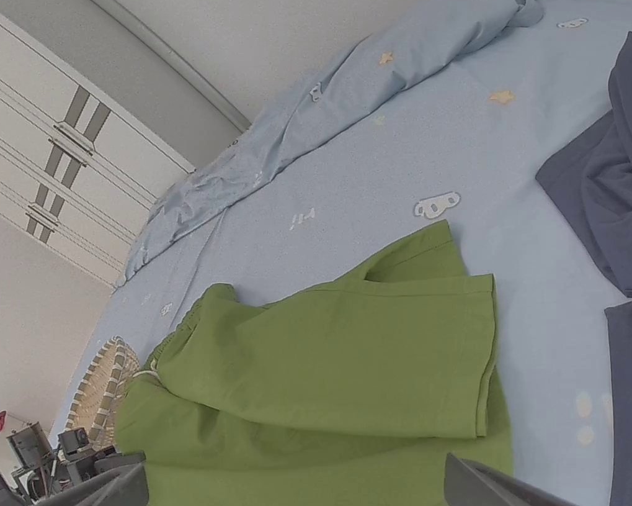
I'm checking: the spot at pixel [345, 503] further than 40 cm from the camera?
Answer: no
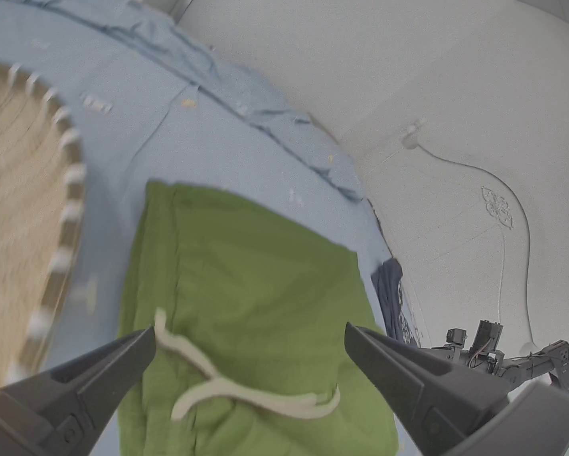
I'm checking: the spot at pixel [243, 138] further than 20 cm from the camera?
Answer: yes
